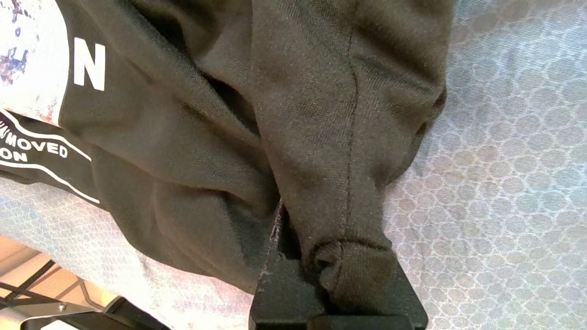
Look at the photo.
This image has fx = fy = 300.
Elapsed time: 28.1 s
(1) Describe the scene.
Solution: A dark, crumpled piece of fabric with white lettering and a pale printed area lies on a light, patterned cloth surface. Black gripper fingers at the bottom of the view are at the fabric, bunching up part of it. Something orange-brown with dark lines shows in the lower left corner.
(2) is the surface at [172, 76] closer than 6 centimeters to the camera
Answer yes or no.
Solution: No
(3) Relative to the camera, is the garment at [192, 138] farther off than the surface at [120, 189]? Answer yes or no.
Solution: No
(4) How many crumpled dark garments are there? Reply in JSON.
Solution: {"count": 1}
(5) Give the depth of the surface at [545, 309] relative to the camera. Reply in plain English.
Solution: The distance from the camera to the surface at [545, 309] is 13.3 centimeters.
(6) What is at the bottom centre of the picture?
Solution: It is the black gripper, with its fingers at a fold of cloth.
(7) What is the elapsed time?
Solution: 28.1 s
